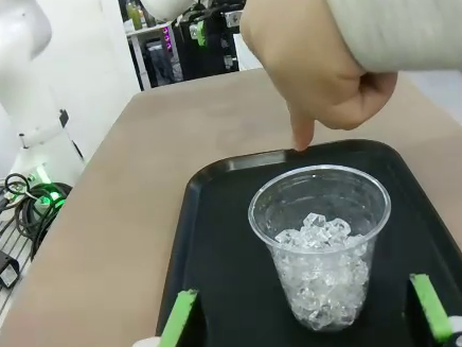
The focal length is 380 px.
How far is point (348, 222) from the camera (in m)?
0.280
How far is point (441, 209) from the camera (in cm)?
37.8
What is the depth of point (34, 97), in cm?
61.6
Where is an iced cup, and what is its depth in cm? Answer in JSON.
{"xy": [323, 279], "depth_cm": 23.9}
